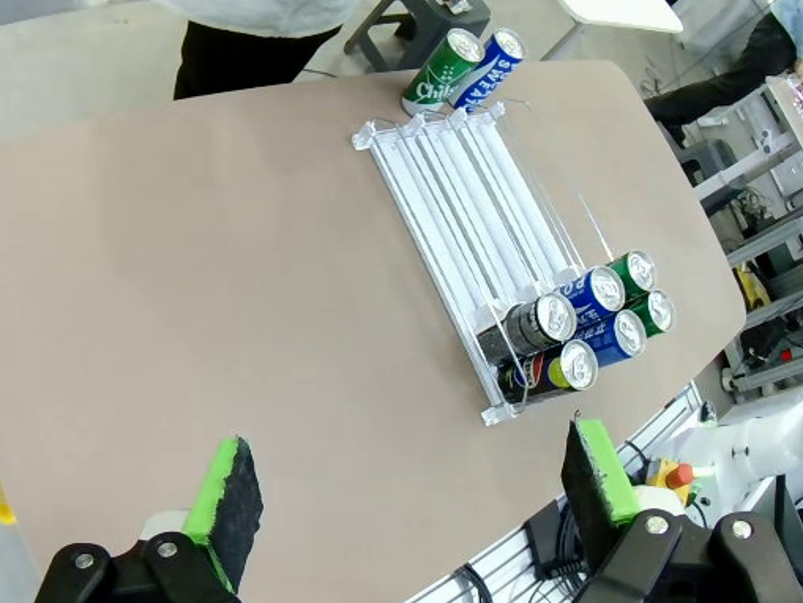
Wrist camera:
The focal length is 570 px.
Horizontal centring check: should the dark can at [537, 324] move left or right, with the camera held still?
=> left
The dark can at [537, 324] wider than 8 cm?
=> nope
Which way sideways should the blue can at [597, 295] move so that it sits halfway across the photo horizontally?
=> left
